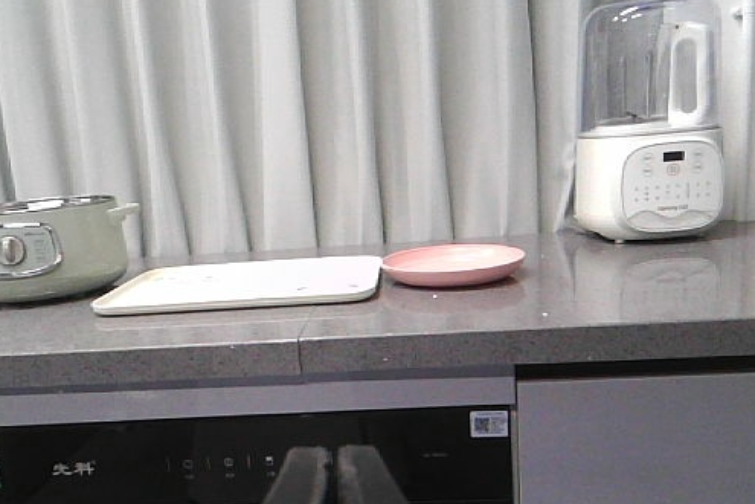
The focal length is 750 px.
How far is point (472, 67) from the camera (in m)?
1.35
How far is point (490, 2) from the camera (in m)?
1.30
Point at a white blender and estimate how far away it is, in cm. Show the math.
Location: (647, 124)
Endpoints: (580, 117), (717, 117)
Size in pixels = 717 - 580 = 137 px
True size ~ 21.7 cm
Distance = focal length * true size / size in pixels = 750 * 21.7 / 137 = 118.8 cm
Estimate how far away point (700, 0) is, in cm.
113.5
